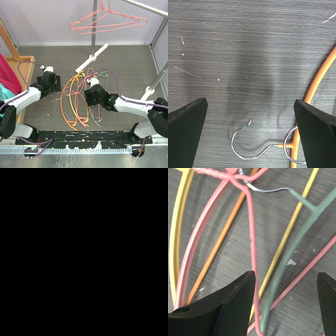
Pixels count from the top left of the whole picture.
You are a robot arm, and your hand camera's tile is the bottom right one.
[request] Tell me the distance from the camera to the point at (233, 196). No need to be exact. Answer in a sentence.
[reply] Judging by eye, the point at (233, 196) is 8 inches from the camera.
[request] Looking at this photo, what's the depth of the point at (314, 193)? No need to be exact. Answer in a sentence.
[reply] From the lens, the point at (314, 193) is about 7 inches away.
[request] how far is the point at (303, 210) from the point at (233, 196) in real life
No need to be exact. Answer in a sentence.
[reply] Measured point to point, the point at (233, 196) and the point at (303, 210) are 3 inches apart.
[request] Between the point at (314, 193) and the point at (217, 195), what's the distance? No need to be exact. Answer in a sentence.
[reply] Measured in 3D, the distance from the point at (314, 193) to the point at (217, 195) is 4 inches.
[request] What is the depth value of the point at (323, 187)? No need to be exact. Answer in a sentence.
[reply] The photo places the point at (323, 187) at a depth of 7 inches.
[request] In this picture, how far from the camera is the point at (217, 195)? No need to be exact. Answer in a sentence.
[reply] Relative to the camera, the point at (217, 195) sits at a depth of 8 inches.
